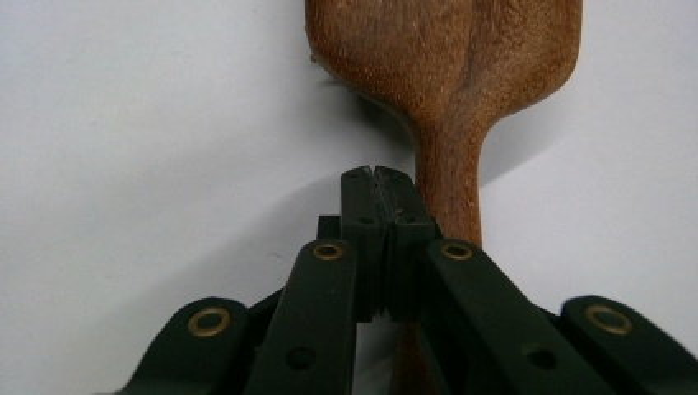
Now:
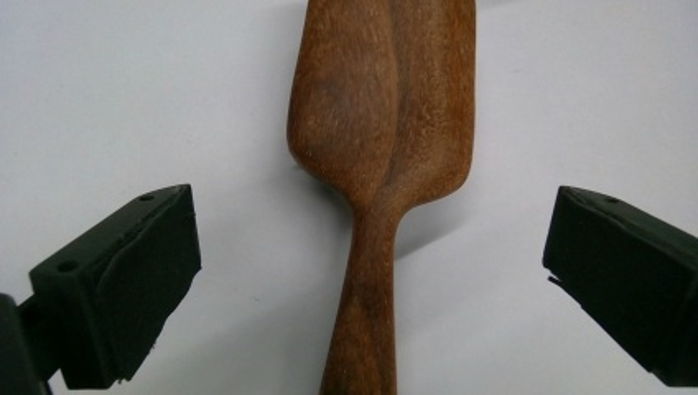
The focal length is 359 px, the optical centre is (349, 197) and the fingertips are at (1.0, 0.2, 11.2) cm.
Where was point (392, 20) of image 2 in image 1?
out of view
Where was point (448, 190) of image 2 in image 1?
[550, 88]
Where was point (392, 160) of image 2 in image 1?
[470, 49]
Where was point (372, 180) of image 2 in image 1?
[443, 82]
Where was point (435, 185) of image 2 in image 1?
[533, 82]
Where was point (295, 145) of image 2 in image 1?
[321, 44]
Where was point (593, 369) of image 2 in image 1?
out of view
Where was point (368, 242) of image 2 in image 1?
[443, 175]
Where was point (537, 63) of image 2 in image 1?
out of view
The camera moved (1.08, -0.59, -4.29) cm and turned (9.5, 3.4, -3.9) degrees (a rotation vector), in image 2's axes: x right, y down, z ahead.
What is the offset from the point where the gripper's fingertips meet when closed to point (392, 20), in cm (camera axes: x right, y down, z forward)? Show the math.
Same point in image 1: out of view, so can't triangulate
Depth ≈ 15.7 cm
Right of the camera = (x - centre x) * depth / focal length = (392 - 349) * 15.7 / 359 = 1.9 cm
Down from the camera = (y - centre y) * depth / focal length = (20 - 197) * 15.7 / 359 = -7.7 cm
Offset = (right, down, depth) - fingertips = (1.9, -7.7, 15.7) - (1.0, 0.2, 11.2) = (0.9, -7.9, 4.5) cm
Would the fingertips close on that exact spot? no
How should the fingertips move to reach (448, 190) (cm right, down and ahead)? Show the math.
Same point in image 1: (550, 88)
Lens distortion: small
Corrected for the turn = (550, 88) rotated by (-9.5, -3.4, 3.9) degrees = (522, 165)
Parallax in x = 522 - 448 = 74 px
Pixels from centre = 522 - 349 = 173 px
Depth = (focal length * move right - pixels from centre * move ahead) / parallax = (359 * 1.08 - 173 * (-4.29)) / 74 = (387.72 - (-742.17)) / 74 = 1129.89 / 74 = 15.3 cm
Right of the camera = (x - centre x) * depth / focal length = (448 - 349) * 15.3 / 359 = 4.2 cm
Down from the camera = (y - centre y) * depth / focal length = (190 - 197) * 15.3 / 359 = -0.3 cm
Offset = (right, down, depth) - fingertips = (4.2, -0.3, 15.3) - (1.0, 0.2, 11.2) = (3.2, -0.5, 4.1) cm
Would the fingertips close on that exact spot? no
